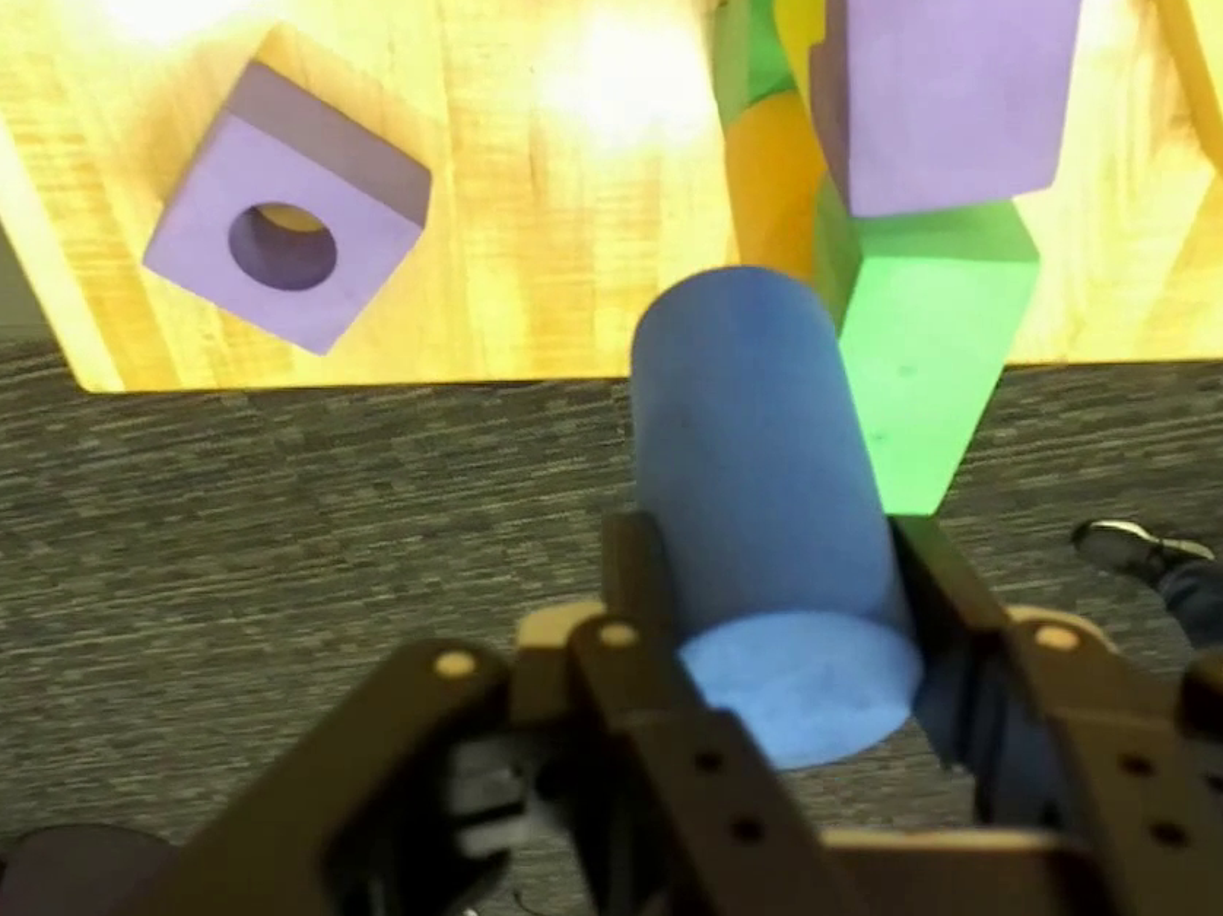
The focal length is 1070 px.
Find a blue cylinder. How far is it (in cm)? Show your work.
Location: (746, 403)
Edge pixels: (697, 274), (829, 761)
Span in pixels = √((829 - 697)² + (761 - 274)²) = 505 px
True span ≈ 8.7 cm
Distance from the camera = focal length · true span / span in pixels = 1070 · 8.7 / 505 = 18.4 cm
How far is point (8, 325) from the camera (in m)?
1.90
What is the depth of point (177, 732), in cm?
299.5
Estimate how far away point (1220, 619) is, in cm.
217.7
